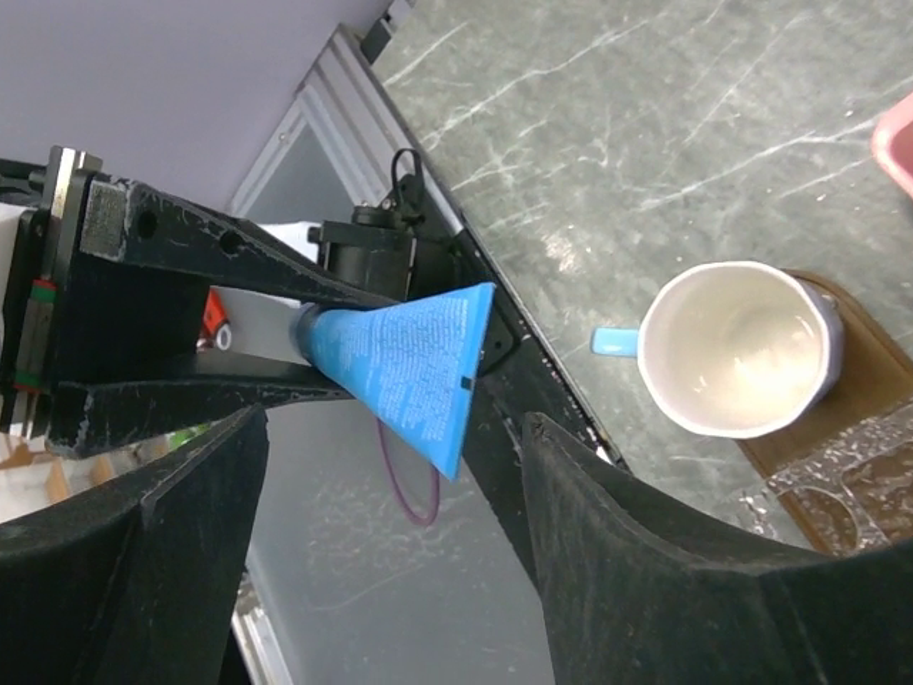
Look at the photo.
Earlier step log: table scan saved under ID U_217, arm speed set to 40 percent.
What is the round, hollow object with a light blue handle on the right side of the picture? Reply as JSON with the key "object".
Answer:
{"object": "mug"}
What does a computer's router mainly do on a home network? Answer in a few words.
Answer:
Forwards data between devices and the internet
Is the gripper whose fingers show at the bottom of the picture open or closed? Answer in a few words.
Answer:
It is open.
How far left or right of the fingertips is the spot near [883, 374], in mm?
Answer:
The sideways correction needed to align the end effector with the spot near [883, 374] is 262 millimetres to the right.
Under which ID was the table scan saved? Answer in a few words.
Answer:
U_217
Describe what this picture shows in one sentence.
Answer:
A robot's black gripper fingers reach over the edge of a grey marble-patterned table with a white-lined mug on it, while a second black gripper at the left holds a blue tube with printed text.
